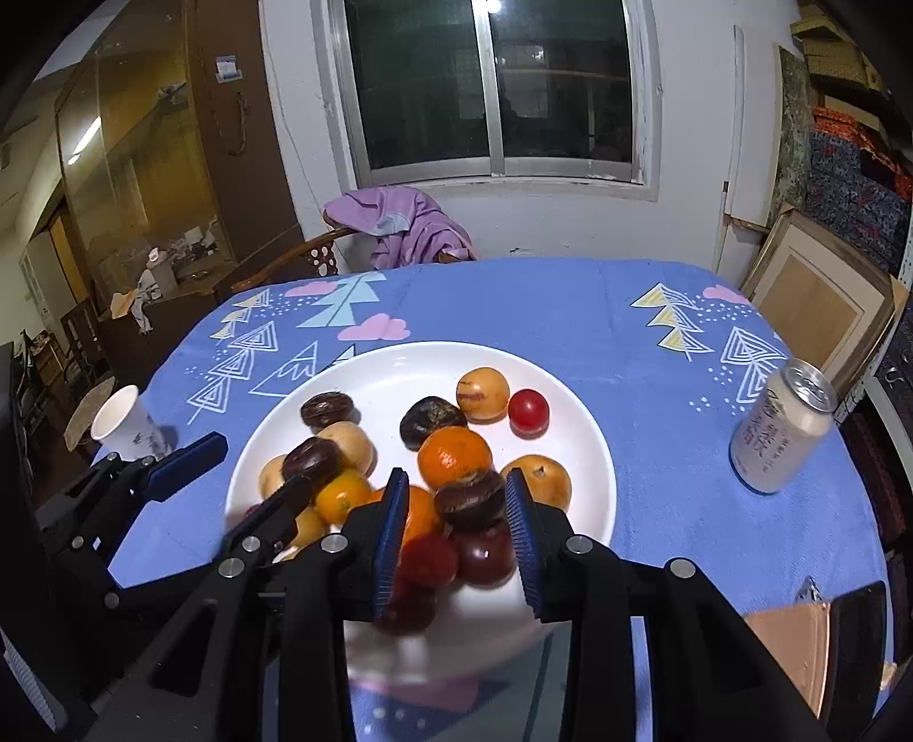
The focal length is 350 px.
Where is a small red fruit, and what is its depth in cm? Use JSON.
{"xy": [528, 413], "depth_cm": 24.1}
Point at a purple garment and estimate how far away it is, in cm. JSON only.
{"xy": [400, 227], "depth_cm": 90.9}
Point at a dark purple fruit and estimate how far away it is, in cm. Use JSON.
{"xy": [312, 460], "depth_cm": 19.0}
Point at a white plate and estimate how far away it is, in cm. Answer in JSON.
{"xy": [400, 371], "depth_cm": 29.8}
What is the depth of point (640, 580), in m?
0.068
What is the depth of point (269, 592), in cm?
6.4
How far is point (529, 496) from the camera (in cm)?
10.4
